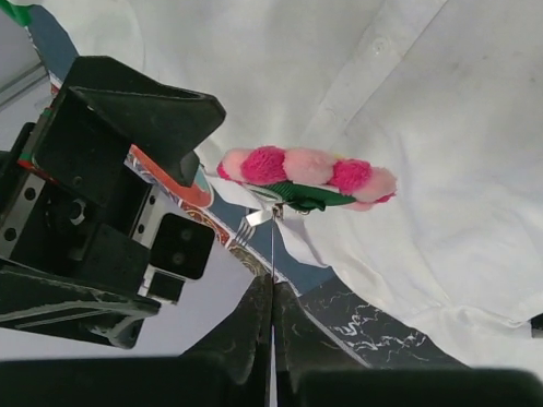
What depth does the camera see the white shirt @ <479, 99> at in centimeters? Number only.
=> 23.8
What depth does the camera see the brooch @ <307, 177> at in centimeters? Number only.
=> 13.6
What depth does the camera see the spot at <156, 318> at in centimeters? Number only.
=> 73.2
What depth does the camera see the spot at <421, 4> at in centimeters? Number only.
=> 22.4
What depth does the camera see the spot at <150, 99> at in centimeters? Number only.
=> 17.8
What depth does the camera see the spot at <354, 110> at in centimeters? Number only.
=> 31.4
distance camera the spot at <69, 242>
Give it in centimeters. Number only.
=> 21.7
